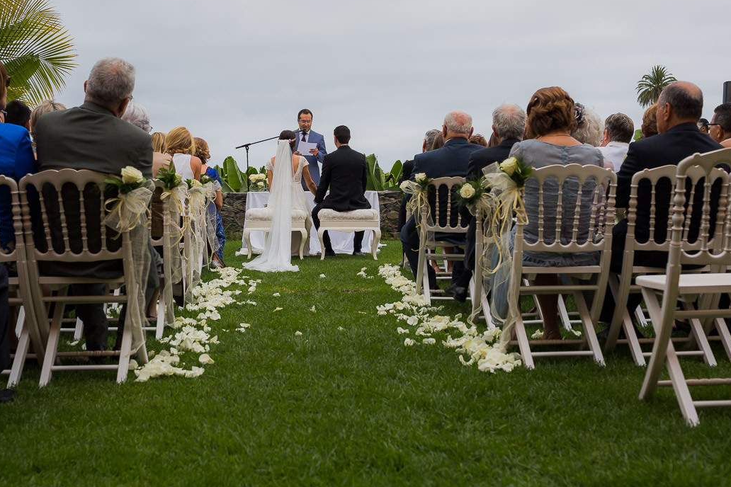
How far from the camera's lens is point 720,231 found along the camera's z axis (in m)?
3.69

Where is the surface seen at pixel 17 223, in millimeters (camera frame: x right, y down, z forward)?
(-1980, -115, 3985)

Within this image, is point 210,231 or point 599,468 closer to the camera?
point 599,468

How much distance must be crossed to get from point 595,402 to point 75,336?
3.85m

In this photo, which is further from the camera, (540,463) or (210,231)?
(210,231)

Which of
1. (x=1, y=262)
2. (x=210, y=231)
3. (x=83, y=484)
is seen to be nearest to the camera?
(x=83, y=484)

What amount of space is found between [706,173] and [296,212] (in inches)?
360

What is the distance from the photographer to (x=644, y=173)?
410 centimetres

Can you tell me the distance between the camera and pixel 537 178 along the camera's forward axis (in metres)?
4.28

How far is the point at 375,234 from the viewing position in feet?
40.3

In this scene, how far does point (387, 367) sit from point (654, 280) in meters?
1.68

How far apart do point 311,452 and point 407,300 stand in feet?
13.2

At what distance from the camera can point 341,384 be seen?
4027 mm

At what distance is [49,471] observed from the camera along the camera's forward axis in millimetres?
2860

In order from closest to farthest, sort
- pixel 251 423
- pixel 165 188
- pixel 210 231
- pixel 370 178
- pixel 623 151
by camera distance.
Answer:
1. pixel 251 423
2. pixel 165 188
3. pixel 623 151
4. pixel 210 231
5. pixel 370 178

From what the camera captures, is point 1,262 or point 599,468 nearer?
point 599,468

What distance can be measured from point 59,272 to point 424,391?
2298mm

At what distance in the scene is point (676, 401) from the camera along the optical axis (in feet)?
11.9

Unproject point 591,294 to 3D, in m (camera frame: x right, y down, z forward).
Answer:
(1.57, 0.36, 4.89)

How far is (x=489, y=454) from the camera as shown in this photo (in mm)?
2959

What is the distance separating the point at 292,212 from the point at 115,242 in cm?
771

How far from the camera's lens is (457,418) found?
3427 mm

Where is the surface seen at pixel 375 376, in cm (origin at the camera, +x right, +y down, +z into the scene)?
(6, 80, 418)
